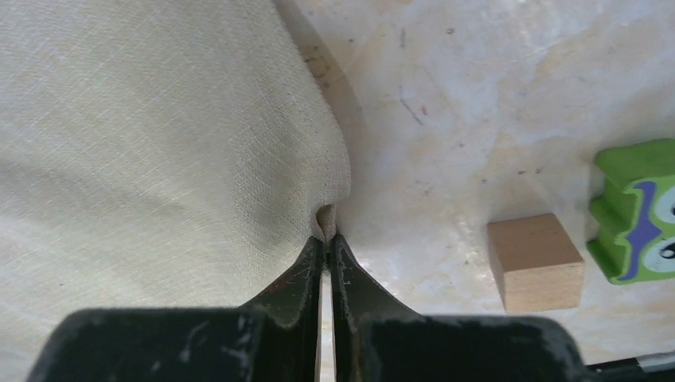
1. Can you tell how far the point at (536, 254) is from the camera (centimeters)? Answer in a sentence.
Seen from the camera, the point at (536, 254) lies at a depth of 11.9 cm.
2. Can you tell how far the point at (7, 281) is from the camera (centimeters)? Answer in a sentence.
Seen from the camera, the point at (7, 281) lies at a depth of 19.0 cm.
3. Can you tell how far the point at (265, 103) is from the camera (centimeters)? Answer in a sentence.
Seen from the camera, the point at (265, 103) lies at a depth of 11.4 cm.
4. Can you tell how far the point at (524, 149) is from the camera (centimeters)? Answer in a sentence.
Seen from the camera, the point at (524, 149) lies at a depth of 11.6 cm.
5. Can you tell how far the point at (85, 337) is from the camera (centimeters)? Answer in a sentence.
Seen from the camera, the point at (85, 337) lies at a depth of 3.2 cm.
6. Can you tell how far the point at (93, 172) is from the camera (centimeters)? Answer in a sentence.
Seen from the camera, the point at (93, 172) lies at a depth of 13.9 cm.
